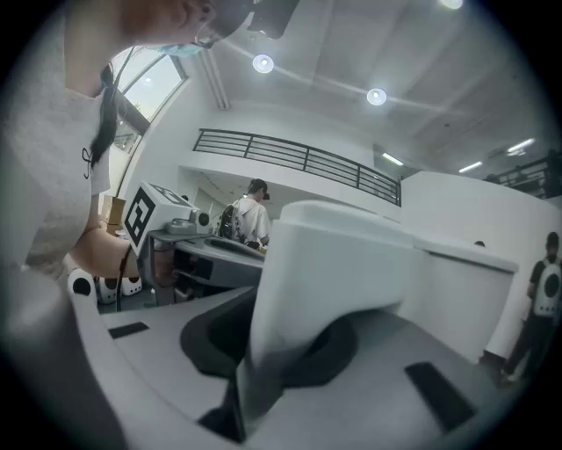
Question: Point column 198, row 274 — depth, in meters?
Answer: Around 0.10 meters

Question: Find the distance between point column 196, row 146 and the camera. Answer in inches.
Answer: Around 109 inches

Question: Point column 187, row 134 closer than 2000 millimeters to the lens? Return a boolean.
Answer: False

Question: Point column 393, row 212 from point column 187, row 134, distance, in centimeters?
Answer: Around 532 centimeters

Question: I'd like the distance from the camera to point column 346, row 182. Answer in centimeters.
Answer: Around 286 centimeters

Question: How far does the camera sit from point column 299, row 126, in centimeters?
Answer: Around 286 centimeters

